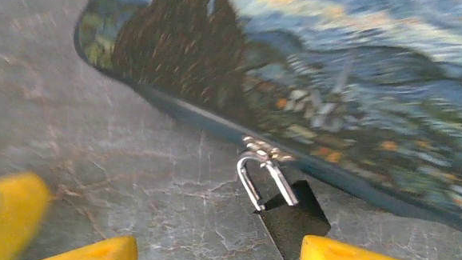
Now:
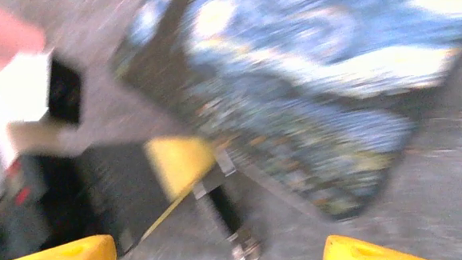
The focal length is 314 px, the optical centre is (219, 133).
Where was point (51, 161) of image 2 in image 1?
moved
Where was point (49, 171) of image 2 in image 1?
moved
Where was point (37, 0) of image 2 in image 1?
out of view
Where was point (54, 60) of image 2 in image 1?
moved
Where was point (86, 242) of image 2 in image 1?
on the gripper
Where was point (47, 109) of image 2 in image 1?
out of view
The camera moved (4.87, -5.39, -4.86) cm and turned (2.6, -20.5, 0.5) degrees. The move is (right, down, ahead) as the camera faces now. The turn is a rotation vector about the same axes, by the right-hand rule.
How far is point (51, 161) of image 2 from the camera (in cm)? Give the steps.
In image 1: it moved, so can't triangulate
Depth: about 16.4 cm
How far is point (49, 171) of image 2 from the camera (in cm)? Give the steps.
In image 1: it moved, so can't triangulate
Depth: about 15.8 cm
